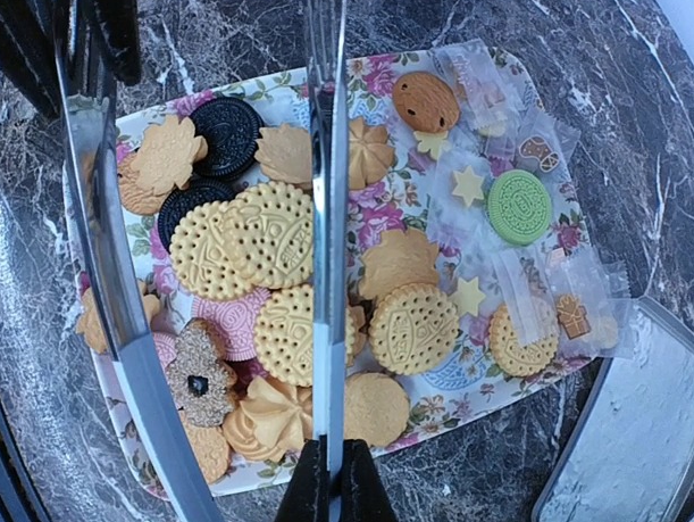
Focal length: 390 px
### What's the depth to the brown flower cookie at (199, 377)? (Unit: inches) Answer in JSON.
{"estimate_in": 6.6}

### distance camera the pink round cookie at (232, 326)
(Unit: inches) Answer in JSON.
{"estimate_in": 7.1}

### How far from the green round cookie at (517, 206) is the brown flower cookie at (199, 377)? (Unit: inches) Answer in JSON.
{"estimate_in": 7.7}

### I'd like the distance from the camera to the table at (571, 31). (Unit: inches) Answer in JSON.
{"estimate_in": 10.0}

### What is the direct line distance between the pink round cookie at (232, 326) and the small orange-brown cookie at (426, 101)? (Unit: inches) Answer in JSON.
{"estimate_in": 6.5}

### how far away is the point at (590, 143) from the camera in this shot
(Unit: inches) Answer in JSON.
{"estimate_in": 9.5}

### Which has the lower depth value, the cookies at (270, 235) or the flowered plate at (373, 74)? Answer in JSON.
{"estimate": "cookies"}

